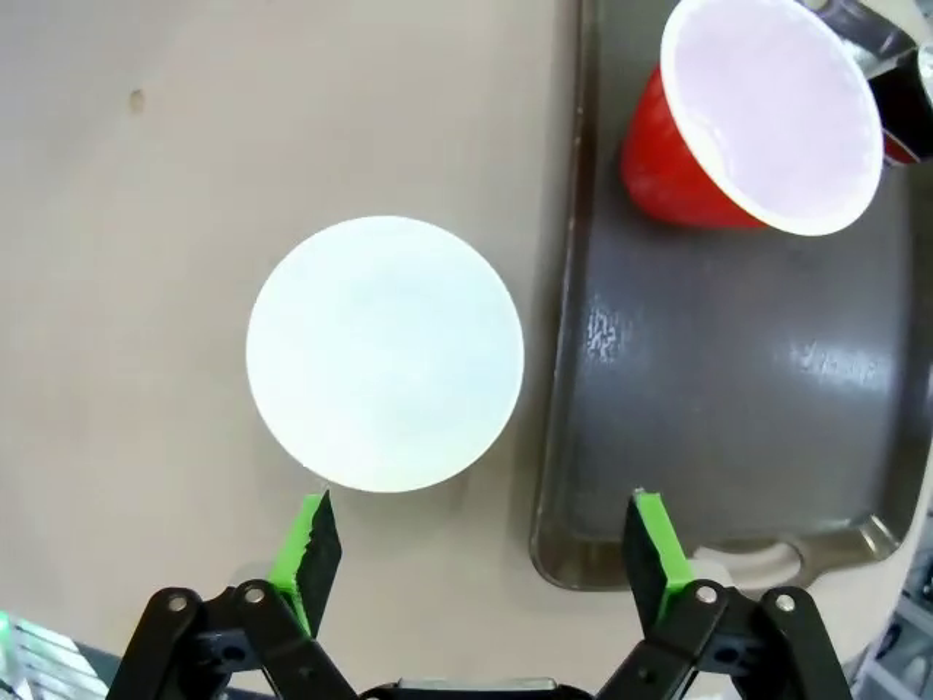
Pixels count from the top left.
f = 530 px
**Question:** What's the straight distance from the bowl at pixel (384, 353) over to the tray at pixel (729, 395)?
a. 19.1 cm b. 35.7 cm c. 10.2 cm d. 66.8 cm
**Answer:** a

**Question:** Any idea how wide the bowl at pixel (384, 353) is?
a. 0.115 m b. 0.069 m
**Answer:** a

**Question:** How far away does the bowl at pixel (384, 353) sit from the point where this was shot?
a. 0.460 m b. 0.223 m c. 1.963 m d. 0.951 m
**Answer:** b

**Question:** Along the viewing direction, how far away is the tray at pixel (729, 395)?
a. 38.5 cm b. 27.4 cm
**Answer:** b

